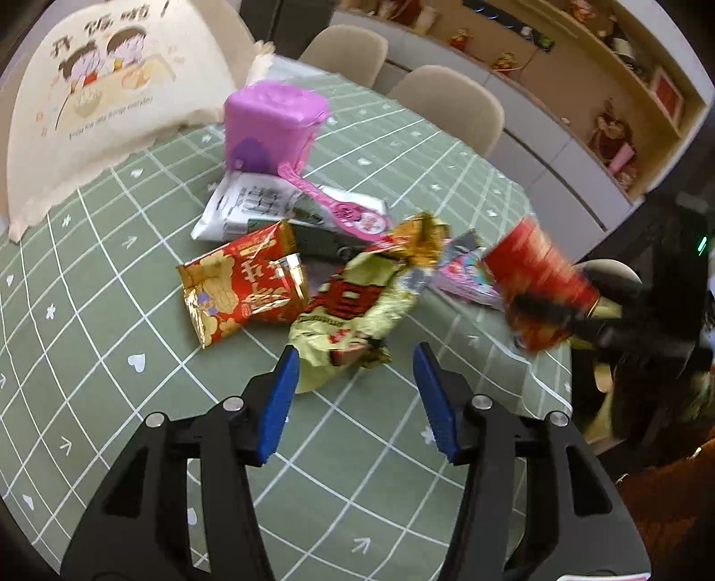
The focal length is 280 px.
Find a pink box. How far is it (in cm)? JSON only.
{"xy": [271, 122], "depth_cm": 17.9}
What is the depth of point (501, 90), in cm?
78.5
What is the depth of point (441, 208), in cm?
33.3
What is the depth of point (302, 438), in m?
0.153
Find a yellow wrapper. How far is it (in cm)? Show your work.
Location: (361, 303)
Edges: (331, 278), (394, 326)
Size in the image = √((394 − 331)² + (326 − 278)²) = 79 px
Physical size ≈ 4.8 cm
Depth = focal length × physical size ÷ size in the image = 280 × 4.8 ÷ 79 = 17.0 cm
